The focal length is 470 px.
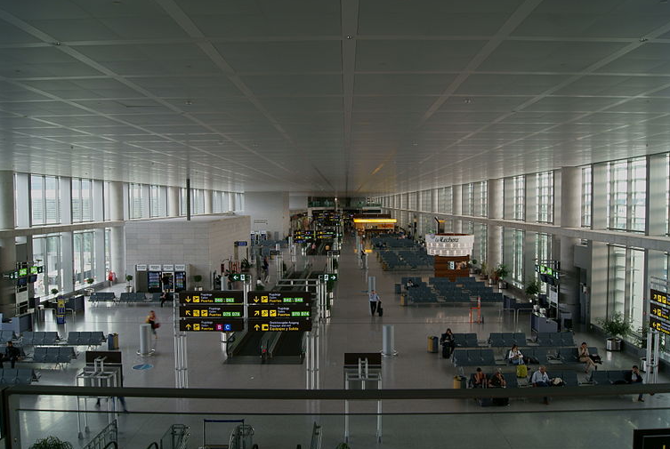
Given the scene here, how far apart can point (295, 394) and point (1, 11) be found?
452 cm

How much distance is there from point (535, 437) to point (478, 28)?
7.58 metres

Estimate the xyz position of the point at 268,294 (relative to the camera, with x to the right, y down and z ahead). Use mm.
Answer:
(-1958, 2064, 13895)

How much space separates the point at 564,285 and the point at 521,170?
6.29 m

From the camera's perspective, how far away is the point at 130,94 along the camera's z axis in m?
7.98

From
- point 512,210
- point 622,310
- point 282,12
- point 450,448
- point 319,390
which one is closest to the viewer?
point 319,390

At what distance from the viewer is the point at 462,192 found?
4336cm

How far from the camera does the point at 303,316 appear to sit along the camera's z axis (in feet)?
44.2

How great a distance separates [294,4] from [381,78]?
291cm

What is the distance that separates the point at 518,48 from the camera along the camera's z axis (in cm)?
555

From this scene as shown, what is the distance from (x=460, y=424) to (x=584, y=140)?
891cm

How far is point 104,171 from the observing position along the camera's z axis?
79.8 ft

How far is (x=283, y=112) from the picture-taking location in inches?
383

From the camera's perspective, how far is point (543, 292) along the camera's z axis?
2837 cm

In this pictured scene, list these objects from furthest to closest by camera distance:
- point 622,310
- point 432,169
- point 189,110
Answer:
point 432,169 → point 622,310 → point 189,110

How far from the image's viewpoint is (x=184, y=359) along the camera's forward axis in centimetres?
1312

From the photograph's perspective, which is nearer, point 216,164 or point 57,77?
point 57,77

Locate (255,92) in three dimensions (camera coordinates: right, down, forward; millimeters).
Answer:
(-1343, -2238, 8008)

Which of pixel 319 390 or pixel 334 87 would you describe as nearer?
pixel 319 390

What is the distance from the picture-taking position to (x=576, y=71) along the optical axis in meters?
6.48

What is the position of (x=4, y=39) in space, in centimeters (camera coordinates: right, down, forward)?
(-365, -204, 523)

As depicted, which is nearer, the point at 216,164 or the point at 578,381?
the point at 578,381

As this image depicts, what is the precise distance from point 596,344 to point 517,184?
15813mm
